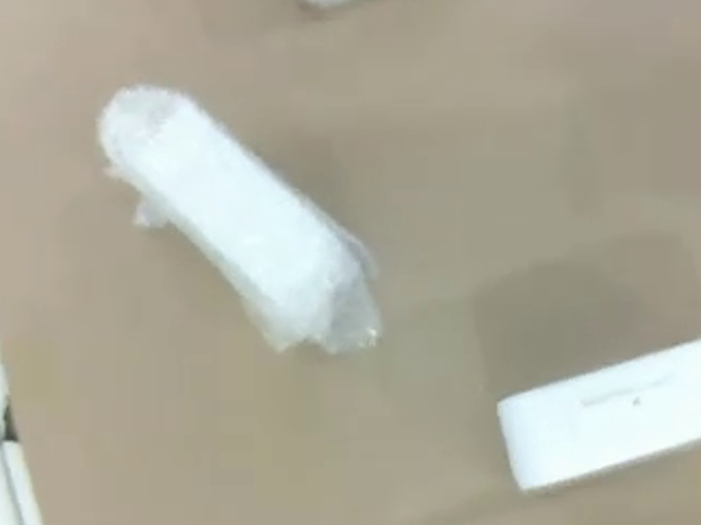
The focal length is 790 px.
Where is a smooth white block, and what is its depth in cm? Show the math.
Location: (574, 428)
Opposite edges: (617, 365), (646, 456)
Span in pixels = √((646 - 617)² + (456 - 365)²) = 96 px
Real span ≈ 4.7 cm
Depth = focal length × real span / span in pixels = 790 × 4.7 / 96 = 38.7 cm
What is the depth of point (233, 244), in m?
0.411
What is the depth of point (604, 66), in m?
0.475
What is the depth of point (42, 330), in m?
0.506
